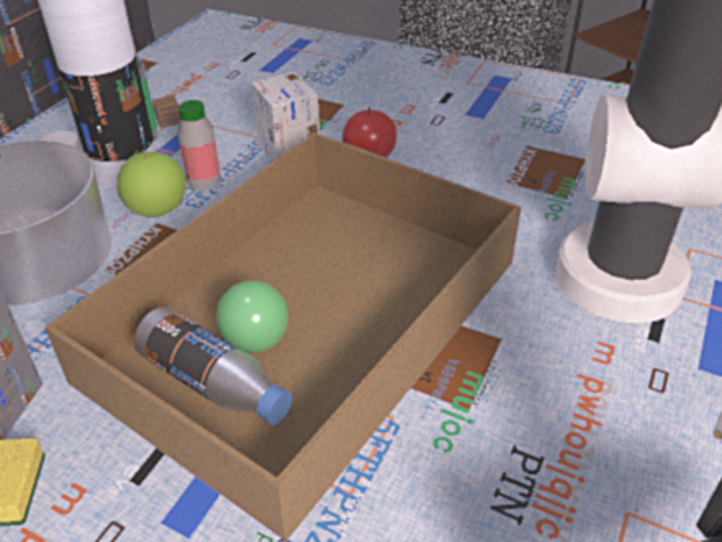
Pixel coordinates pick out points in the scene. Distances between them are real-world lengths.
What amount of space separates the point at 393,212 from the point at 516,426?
0.986 ft

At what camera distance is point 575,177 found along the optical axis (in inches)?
35.07

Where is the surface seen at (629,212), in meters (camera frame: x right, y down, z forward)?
(0.238, -0.053, 0.657)

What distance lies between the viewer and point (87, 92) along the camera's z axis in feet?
2.60

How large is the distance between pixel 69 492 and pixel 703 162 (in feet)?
1.89

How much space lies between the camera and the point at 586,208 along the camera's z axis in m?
0.84

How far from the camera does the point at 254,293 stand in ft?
2.11

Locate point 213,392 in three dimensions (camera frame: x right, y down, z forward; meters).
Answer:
(-0.123, 0.101, 0.601)

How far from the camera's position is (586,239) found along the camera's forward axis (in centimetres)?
74.8

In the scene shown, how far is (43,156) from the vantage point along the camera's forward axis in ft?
2.62

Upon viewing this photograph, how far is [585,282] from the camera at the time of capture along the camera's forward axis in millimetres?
704

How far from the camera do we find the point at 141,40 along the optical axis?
4.562ft

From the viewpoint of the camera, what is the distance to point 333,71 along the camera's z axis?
1111mm

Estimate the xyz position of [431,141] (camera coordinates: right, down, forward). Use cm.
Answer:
(9.3, -17.1, 95.6)

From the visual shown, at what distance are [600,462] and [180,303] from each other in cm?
41.4
